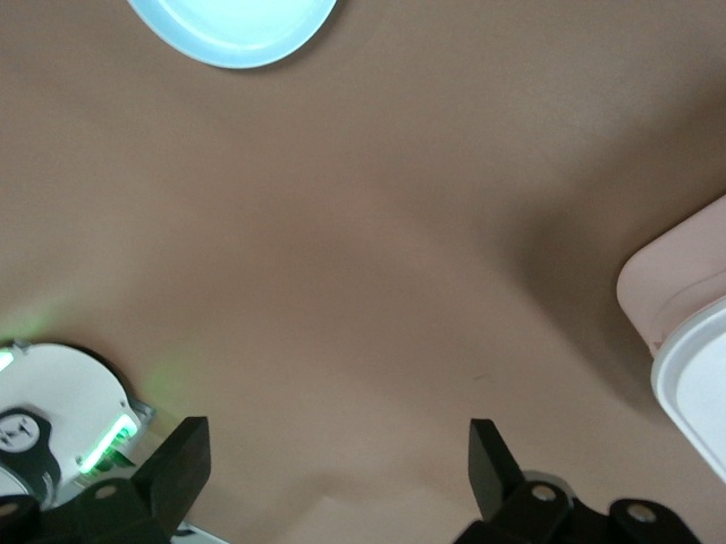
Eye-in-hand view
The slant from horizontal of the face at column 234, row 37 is 10 degrees.
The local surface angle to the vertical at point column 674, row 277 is 9 degrees.
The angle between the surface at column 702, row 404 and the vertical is 88 degrees.
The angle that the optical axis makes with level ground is 62 degrees.
